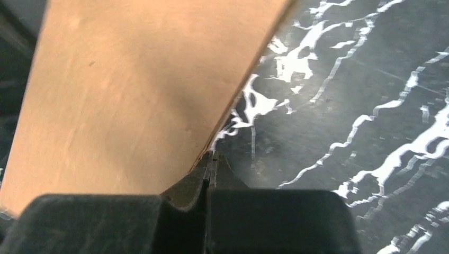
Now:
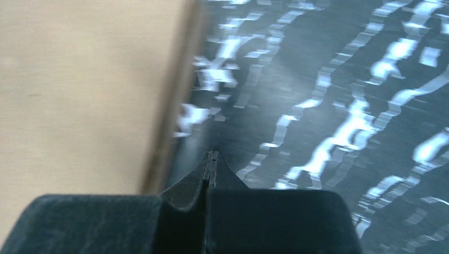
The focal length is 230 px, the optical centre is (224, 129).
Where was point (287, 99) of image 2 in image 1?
[366, 97]
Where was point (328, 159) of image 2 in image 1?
[398, 165]
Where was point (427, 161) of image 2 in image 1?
out of view
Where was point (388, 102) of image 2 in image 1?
out of view
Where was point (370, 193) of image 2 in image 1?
[439, 206]
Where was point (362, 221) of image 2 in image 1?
[424, 234]
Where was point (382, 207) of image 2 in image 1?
[447, 221]
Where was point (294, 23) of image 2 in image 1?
[388, 11]
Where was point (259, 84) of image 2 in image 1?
[337, 78]
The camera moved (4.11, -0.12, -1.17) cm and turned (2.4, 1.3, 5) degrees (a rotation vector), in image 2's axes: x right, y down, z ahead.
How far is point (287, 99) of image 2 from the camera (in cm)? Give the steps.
In image 1: (366, 97)
Lens distortion: small
Without the rotation = (366, 97) rotated by (-2.4, -1.3, -5) degrees = (355, 95)
Parallax in x = 355 - 287 = 68 px
Pixels from centre = 355 - 224 = 131 px
Depth = (focal length × move right - pixels from centre × move ahead) / parallax = (230 × 4.11 - 131 × (-1.17)) / 68 = (945.3 - (-153.27)) / 68 = 1098.57 / 68 = 16.2 cm
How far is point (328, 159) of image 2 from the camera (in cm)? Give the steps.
In image 1: (398, 165)
Lens distortion: small
Without the rotation = (398, 165) rotated by (-2.4, -1.3, -5) degrees = (394, 159)
Parallax in x = 394 - 328 = 66 px
Pixels from centre = 394 - 224 = 170 px
Depth = (focal length × move right - pixels from centre × move ahead) / parallax = (230 × 4.11 - 170 × (-1.17)) / 66 = (945.3 - (-198.9)) / 66 = 1144.2 / 66 = 17.3 cm
